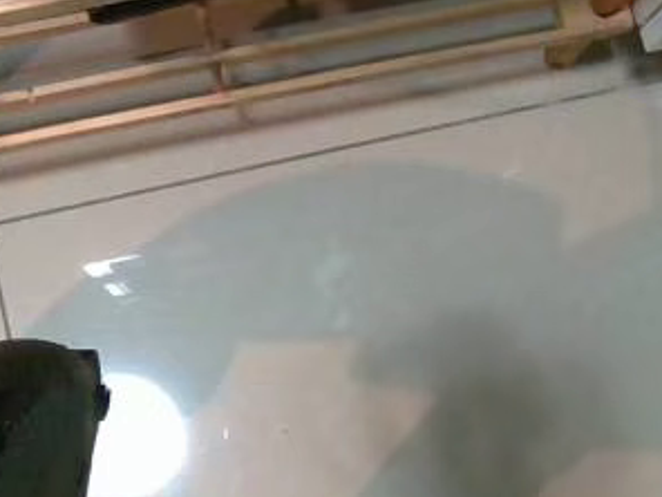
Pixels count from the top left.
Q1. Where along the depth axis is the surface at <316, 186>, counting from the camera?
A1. Approximately 70.4 centimetres.

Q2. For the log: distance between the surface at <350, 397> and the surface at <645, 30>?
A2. Approximately 36.5 centimetres.

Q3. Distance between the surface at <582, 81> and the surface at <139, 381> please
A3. Approximately 42.1 centimetres.

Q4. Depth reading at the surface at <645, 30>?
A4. Approximately 71.0 centimetres.

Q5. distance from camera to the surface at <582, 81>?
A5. Approximately 73.0 centimetres.

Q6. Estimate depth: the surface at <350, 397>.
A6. Approximately 68.2 centimetres.

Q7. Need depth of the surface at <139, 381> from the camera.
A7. Approximately 67.7 centimetres.

